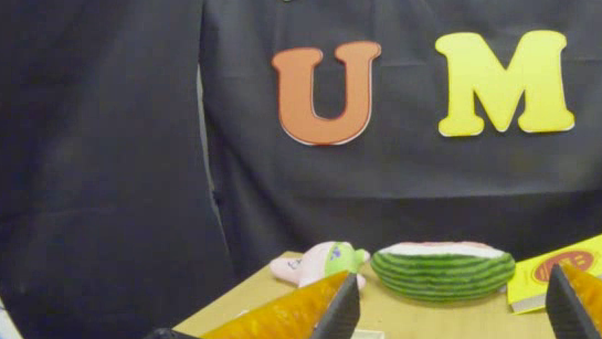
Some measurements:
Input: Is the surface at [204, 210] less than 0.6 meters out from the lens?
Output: no
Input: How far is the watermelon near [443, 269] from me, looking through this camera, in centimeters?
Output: The watermelon near [443, 269] sits about 61 centimeters away.
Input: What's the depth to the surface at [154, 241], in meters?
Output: Roughly 1.03 meters.
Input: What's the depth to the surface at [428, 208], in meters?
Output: I'd say 0.89 meters.
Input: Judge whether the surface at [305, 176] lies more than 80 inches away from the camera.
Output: no
